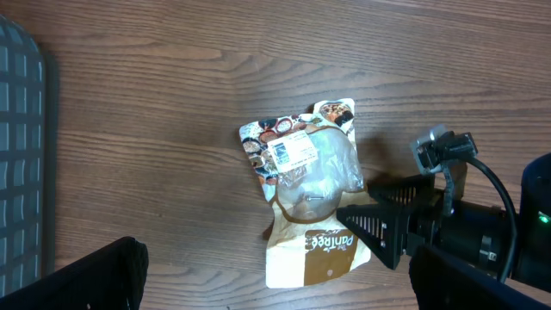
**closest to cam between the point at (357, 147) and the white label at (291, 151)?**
The white label at (291, 151)

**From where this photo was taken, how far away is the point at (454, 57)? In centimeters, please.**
37.0 cm

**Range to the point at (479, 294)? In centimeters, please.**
6.5 cm

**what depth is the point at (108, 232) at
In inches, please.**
14.3 in

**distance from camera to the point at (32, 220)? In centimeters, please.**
30.1 cm

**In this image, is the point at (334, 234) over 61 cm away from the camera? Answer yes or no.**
No

